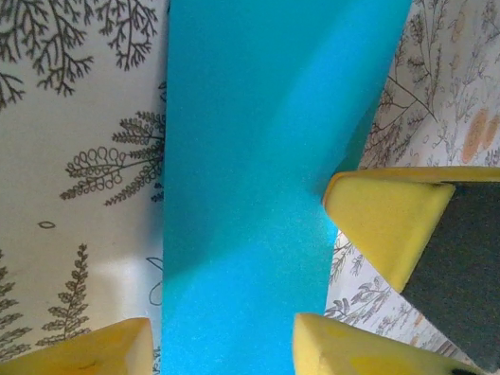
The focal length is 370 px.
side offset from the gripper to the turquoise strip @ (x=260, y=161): 0.012m to the right
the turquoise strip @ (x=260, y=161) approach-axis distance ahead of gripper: 0.036m
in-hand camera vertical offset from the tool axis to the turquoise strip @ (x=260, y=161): 0.033m up
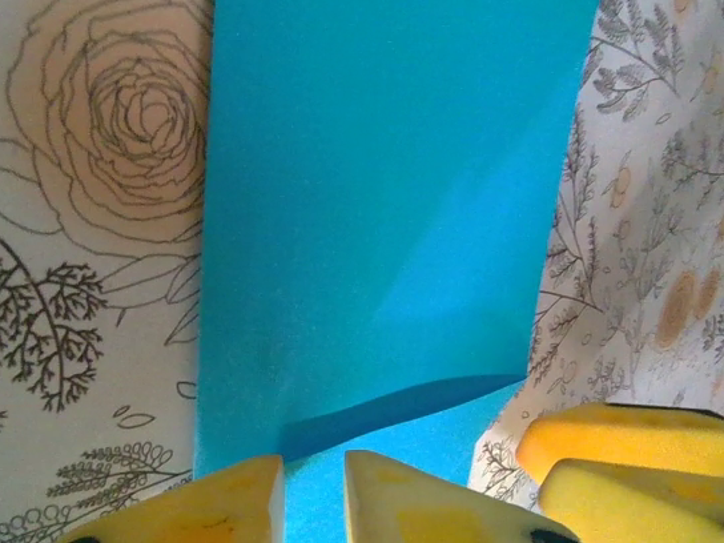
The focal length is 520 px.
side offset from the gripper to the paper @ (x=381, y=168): 0.013m to the right
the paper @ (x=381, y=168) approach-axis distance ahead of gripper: 0.034m
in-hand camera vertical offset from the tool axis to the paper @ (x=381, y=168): 0.048m up
